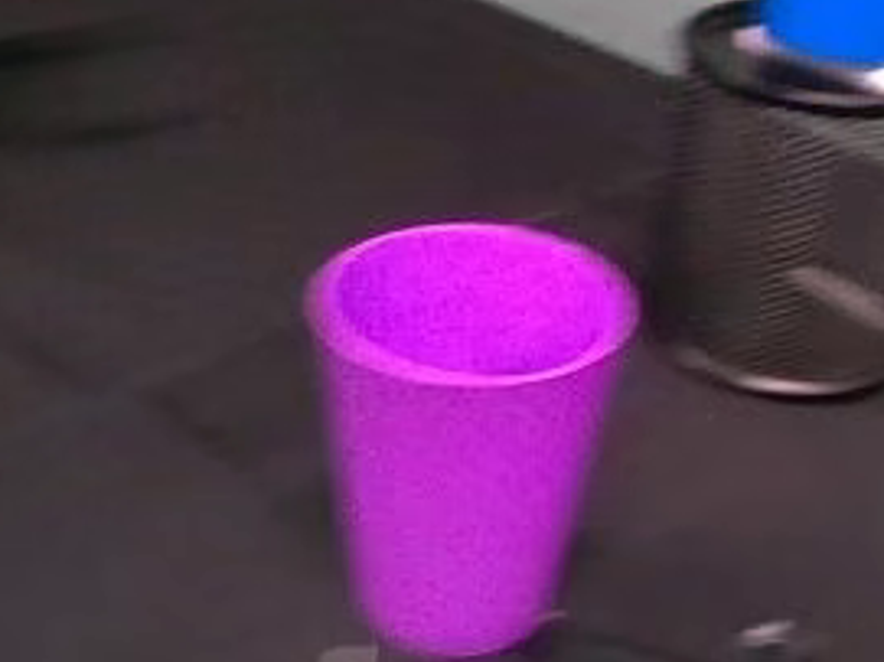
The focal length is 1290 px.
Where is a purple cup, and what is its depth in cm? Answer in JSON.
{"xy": [471, 428], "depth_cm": 24.4}
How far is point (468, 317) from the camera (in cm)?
30.0
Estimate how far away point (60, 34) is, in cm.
60.1
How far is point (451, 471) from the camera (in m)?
0.25
